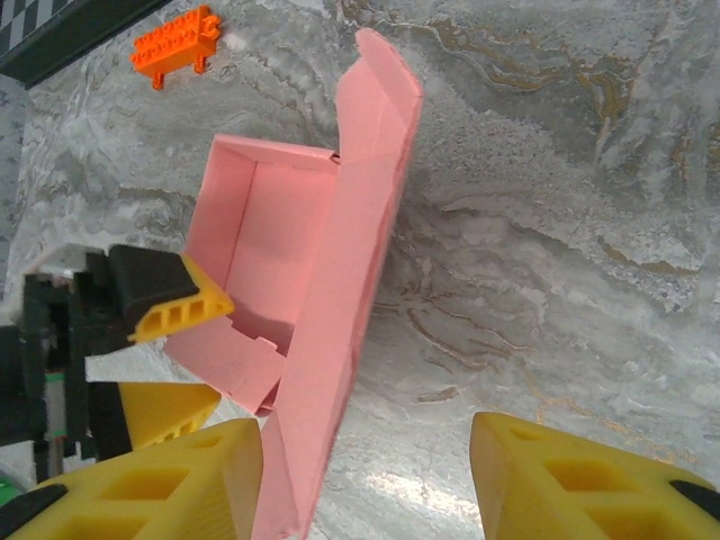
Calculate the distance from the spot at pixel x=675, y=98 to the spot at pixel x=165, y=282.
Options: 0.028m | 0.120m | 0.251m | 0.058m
0.251m
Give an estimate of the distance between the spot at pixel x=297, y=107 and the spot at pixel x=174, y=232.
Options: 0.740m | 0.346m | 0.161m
0.161m
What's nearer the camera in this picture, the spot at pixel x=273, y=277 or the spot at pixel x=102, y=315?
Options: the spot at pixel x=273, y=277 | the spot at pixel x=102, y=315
the spot at pixel x=102, y=315
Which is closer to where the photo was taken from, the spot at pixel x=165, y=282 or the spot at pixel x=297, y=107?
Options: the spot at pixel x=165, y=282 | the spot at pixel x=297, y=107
the spot at pixel x=165, y=282
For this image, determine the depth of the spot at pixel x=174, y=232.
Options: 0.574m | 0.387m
0.387m
